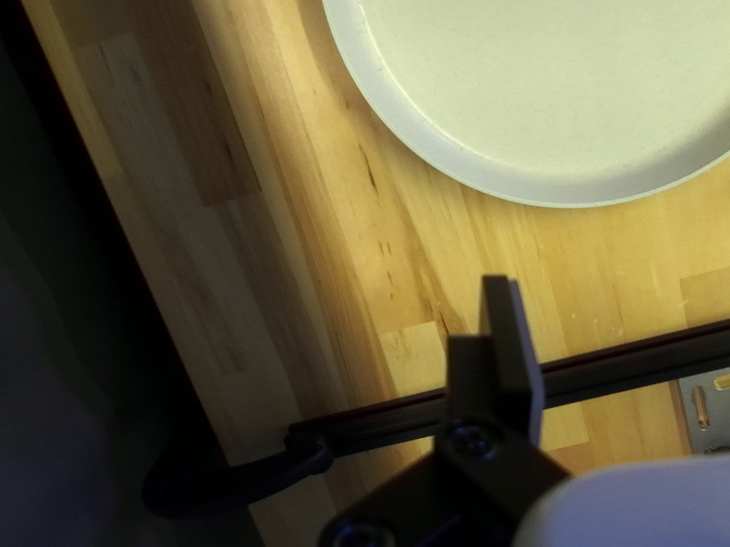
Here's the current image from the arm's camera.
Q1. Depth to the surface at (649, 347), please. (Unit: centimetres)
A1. approximately 40.6 centimetres

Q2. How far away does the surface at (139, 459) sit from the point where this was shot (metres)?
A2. approximately 0.519 metres

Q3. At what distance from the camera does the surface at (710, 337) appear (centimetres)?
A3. approximately 39.7 centimetres

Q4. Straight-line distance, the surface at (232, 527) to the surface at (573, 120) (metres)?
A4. approximately 0.343 metres

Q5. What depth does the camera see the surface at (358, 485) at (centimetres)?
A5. approximately 45.8 centimetres

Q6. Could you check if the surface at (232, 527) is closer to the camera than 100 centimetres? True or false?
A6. true

